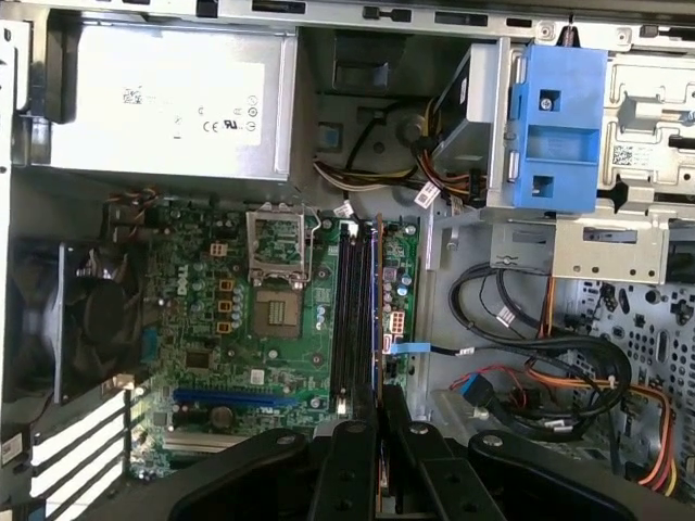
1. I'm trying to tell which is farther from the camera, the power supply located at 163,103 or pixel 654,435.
That's pixel 654,435.
